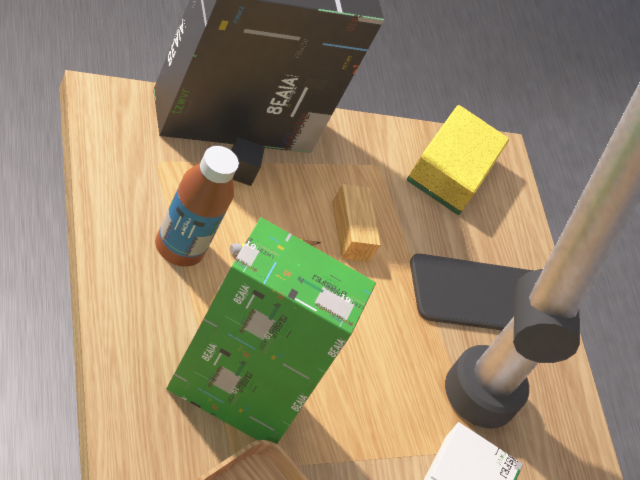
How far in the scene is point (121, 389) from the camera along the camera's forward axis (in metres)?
1.21

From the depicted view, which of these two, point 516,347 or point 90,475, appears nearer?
point 90,475

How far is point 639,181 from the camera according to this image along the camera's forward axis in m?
1.08

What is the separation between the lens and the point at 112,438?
1.17 meters

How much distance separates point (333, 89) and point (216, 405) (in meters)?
0.34

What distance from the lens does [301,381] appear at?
1.15 metres

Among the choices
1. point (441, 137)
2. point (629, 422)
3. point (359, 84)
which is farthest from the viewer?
point (359, 84)

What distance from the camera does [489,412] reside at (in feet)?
4.24

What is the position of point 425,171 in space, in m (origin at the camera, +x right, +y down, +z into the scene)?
(0.106, -0.069, 1.454)

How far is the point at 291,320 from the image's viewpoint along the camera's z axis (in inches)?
43.49

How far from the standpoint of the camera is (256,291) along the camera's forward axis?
3.599 ft

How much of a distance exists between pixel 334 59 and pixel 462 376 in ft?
1.03

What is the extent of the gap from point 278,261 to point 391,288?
11.45 inches

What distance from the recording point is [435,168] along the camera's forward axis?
1446 millimetres

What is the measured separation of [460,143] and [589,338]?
1.11 m

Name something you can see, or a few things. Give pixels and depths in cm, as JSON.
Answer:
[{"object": "block", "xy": [356, 223], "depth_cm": 137.4}, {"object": "cube", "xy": [247, 160], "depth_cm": 137.2}]

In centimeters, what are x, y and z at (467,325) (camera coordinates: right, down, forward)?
(14.0, 8.1, 138.2)

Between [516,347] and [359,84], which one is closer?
[516,347]
